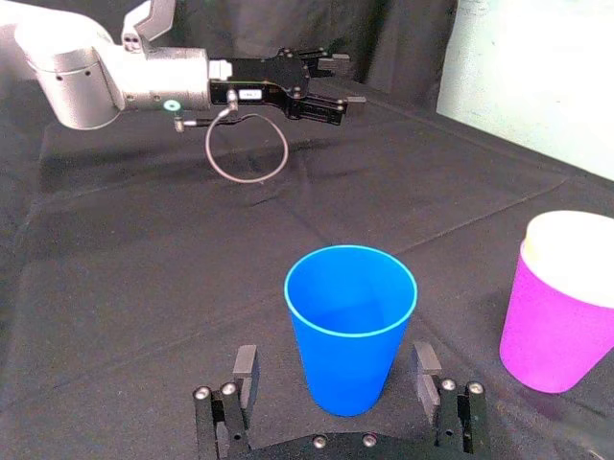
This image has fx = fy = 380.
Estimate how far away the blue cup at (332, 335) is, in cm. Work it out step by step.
Real size ~ 8.8 cm
Opposite edges: (310, 392), (368, 247)
Size in the image = sqrt((368 - 310)**2 + (392 - 247)**2) = 156 px
Distance from the camera = focal length * real size / size in the image = 380 * 8.8 / 156 = 21.4 cm
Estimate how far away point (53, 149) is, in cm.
53.9
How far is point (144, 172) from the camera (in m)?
0.475
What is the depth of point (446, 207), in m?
0.393
